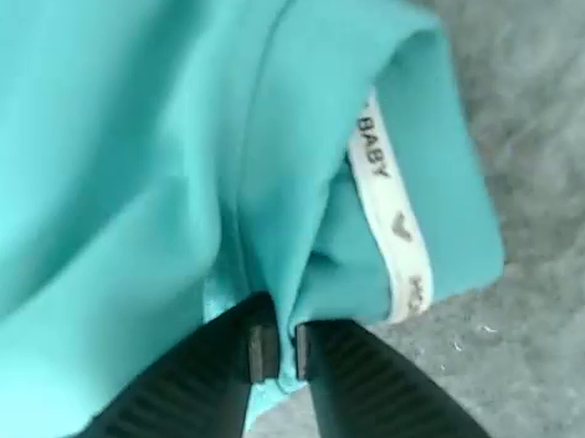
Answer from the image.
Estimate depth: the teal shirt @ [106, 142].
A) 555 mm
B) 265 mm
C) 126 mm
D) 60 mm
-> C
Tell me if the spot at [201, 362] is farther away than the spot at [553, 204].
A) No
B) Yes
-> A
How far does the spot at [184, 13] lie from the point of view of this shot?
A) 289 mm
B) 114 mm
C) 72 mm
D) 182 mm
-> B
